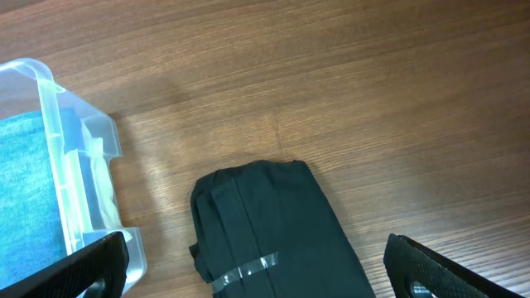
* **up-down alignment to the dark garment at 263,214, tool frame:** down 13 cm
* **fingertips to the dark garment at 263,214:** 22 cm
